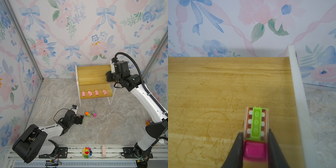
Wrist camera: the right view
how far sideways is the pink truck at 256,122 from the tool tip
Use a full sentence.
Taken left-right from the claw, the pink truck at 256,122 is located 0.1 inches to the right.
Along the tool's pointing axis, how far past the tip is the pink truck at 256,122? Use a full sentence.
The forward offset of the pink truck at 256,122 from the gripper's fingertips along the gripper's pointing direction is 0.3 inches.
